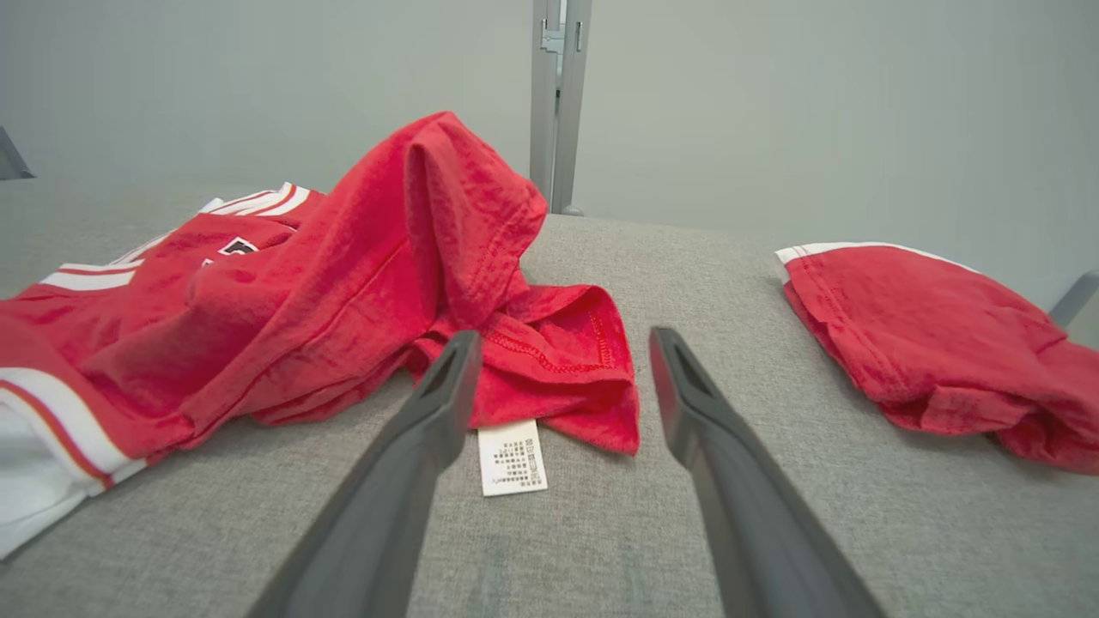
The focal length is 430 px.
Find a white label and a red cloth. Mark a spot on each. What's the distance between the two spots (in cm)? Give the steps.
White label: pixel (513, 473), depth ≈ 17.2 cm
Red cloth: pixel (959, 357), depth ≈ 19.5 cm
Gap in the image plane ≈ 21.3 cm
Depth gap = 19.5 - 17.2 = 2.3 cm
Distance = √(gap in the image plane² + depth gap²) = √(21.3² + 2.3²) = 21.4 cm
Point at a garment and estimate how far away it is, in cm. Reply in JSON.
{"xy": [311, 290], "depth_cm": 16.2}
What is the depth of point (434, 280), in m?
0.188
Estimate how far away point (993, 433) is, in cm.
21.0
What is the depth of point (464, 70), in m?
0.604
